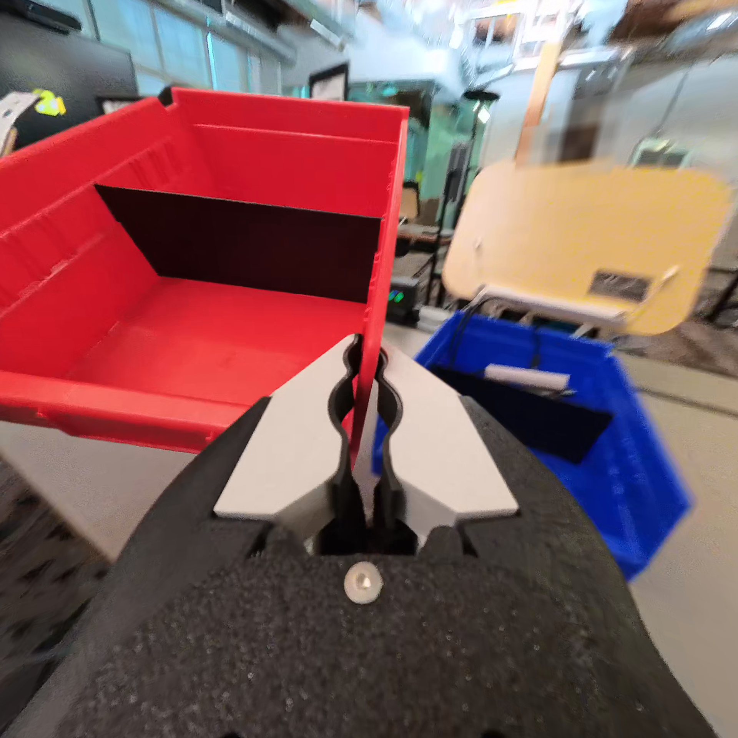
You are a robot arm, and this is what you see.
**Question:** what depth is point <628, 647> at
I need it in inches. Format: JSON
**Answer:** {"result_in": 1.8}

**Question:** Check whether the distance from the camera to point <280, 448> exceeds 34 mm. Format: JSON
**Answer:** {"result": true}

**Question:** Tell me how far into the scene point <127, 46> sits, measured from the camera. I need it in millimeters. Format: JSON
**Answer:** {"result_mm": 3874}

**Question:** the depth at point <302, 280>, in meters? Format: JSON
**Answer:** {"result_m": 0.248}

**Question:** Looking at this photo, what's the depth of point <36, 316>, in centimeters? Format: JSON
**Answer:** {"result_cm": 18.1}

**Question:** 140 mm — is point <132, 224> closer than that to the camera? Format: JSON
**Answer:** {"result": false}

